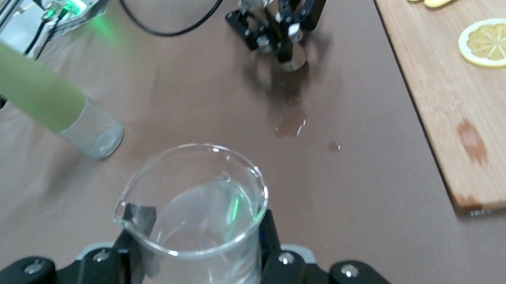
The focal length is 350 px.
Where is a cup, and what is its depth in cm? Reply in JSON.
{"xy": [205, 191], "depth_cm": 17.8}
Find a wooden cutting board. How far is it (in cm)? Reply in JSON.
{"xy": [467, 102], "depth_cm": 31.3}
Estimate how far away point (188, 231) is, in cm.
15.4
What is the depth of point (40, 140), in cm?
68.7
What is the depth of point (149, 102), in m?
0.582
